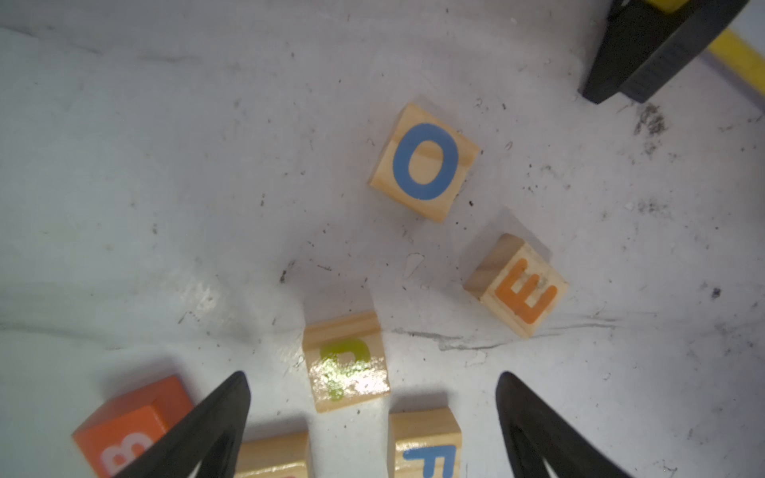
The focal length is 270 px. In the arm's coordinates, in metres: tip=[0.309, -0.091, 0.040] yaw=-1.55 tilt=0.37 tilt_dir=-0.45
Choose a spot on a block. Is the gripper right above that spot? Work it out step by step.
Block: at (428, 155)
Spot straight below the gripper: (372, 369)
Offset right in the image ≈ 0.021 m
Offset up in the image ≈ 0.076 m
Image right, in the arm's axes = (cos(yaw), sin(yaw)) = (cos(-1.55), sin(-1.55)) = (0.021, -1.000)
Image up, in the arm's axes = (-sin(yaw), cos(yaw)) = (1.000, 0.021)
Move = offset right × image right + offset up × image up = 0.021 × (0.021, -1.000) + 0.076 × (1.000, 0.021) = (0.076, -0.019) m
Goal = tip + move = (0.309, -0.091) + (0.076, -0.019) = (0.385, -0.110) m
Length of the move = √(0.076² + (-0.019)²) = 0.078 m
Lined up (within 0.02 m)? 0.078 ≥ 0.02, so no
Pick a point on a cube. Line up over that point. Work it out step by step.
Cube: at (344, 351)
Spot straight below the gripper: (372, 369)
Offset right in the image ≈ -0.011 m
Offset up in the image ≈ 0.008 m
Image right, in the arm's axes = (cos(yaw), sin(yaw)) = (cos(-1.55), sin(-1.55)) = (0.021, -1.000)
Image up, in the arm's axes = (-sin(yaw), cos(yaw)) = (1.000, 0.021)
Move = offset right × image right + offset up × image up = -0.011 × (0.021, -1.000) + 0.008 × (1.000, 0.021) = (0.008, 0.011) m
Goal = tip + move = (0.309, -0.091) + (0.008, 0.011) = (0.317, -0.080) m
Length of the move = √(0.008² + 0.011²) = 0.014 m
Lined up already (within 0.02 m)? 0.014 < 0.02, so yes
